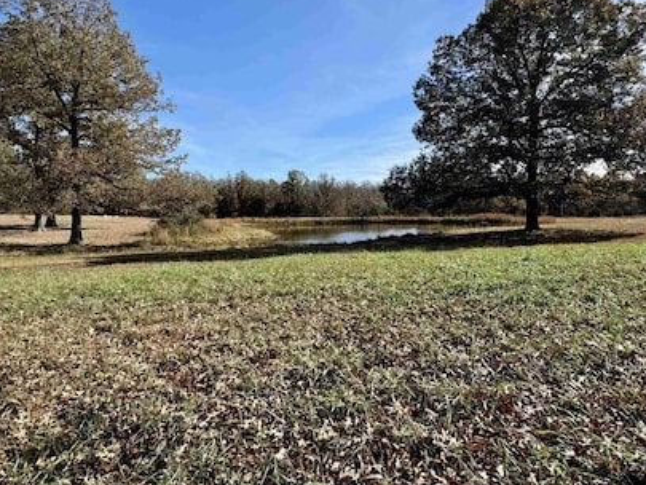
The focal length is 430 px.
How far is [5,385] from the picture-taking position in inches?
140

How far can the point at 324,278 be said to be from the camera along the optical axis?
24.0 feet

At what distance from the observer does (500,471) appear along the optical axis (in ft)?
7.80

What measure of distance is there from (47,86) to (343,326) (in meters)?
17.1

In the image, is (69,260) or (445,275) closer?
(445,275)

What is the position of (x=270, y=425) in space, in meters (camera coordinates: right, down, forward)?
(-0.35, 1.20, 2.92)

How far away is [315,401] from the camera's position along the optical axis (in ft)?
10.5

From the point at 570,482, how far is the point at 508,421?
1.97 ft

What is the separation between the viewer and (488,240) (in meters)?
15.7

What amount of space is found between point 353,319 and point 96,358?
104 inches

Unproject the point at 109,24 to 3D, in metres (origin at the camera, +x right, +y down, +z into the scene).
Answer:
(-8.38, -8.55, 16.33)

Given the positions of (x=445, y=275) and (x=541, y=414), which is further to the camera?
(x=445, y=275)

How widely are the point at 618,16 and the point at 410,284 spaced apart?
1498 cm

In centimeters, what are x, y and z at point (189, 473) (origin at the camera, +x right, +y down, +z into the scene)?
(-74, 127, 245)

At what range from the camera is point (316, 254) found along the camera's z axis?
1208cm

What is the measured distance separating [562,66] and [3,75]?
20751mm

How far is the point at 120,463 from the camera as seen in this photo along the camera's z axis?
2558 millimetres

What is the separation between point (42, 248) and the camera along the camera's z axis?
53.6ft

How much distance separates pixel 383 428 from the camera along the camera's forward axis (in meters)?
2.84

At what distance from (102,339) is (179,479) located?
9.12ft

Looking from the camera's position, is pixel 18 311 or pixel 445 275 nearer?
pixel 18 311

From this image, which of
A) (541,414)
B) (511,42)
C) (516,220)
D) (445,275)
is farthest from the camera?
(516,220)

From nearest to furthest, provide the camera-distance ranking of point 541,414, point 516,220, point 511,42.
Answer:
point 541,414, point 511,42, point 516,220
